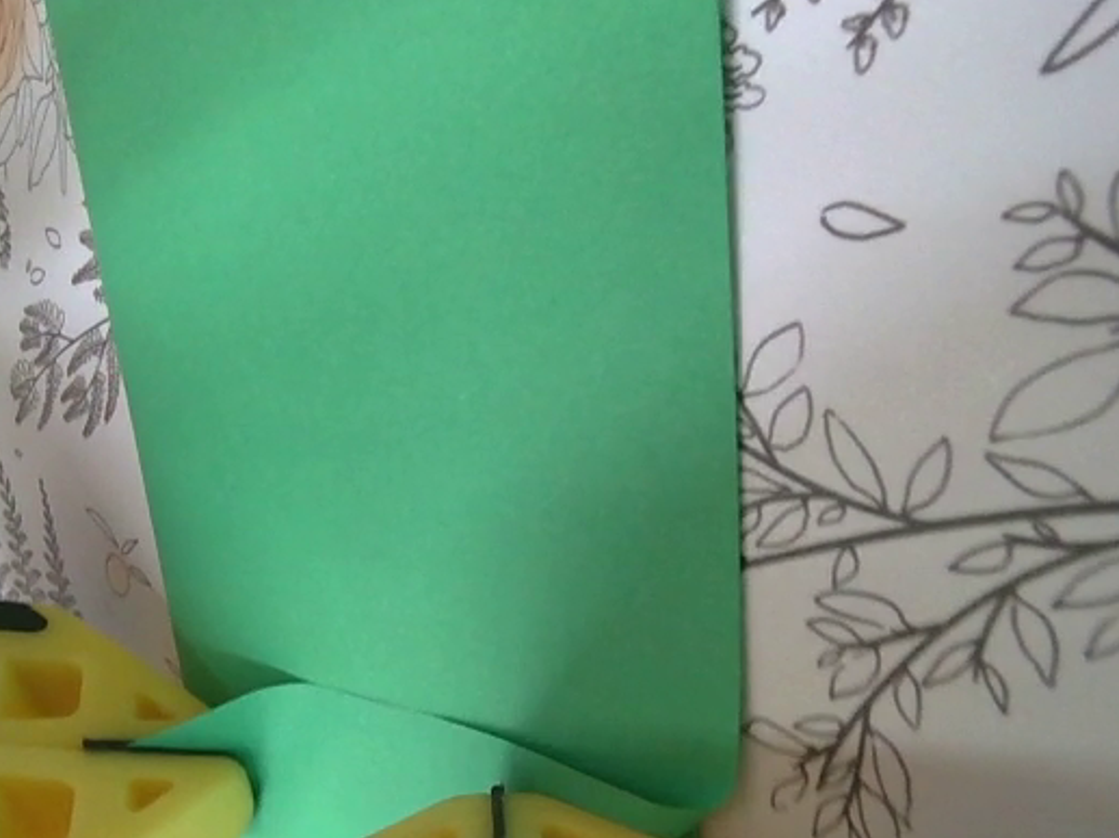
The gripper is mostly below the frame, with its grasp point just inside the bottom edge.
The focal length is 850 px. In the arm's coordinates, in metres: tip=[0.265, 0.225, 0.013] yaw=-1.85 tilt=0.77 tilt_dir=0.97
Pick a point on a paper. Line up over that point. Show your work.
Paper: at (418, 360)
Where the gripper would land: (516, 823)
Error right in the image ≈ -0.011 m
Error up in the image ≈ 0.052 m
Image right, in the arm's axes = (cos(yaw), sin(yaw)) = (cos(-1.85), sin(-1.85)) = (-0.276, -0.961)
Image up, in the arm's axes = (-sin(yaw), cos(yaw)) = (0.961, -0.276)
Move = error right × image right + error up × image up = -0.011 × (-0.276, -0.961) + 0.052 × (0.961, -0.276) = (0.053, -0.004) m
Goal = tip + move = (0.265, 0.225) + (0.053, -0.004) = (0.318, 0.221) m
Length of the move = √(0.053² + (-0.004)²) = 0.053 m
Lined up before the move (within 0.02 m)? 0.053 ≥ 0.02, so no
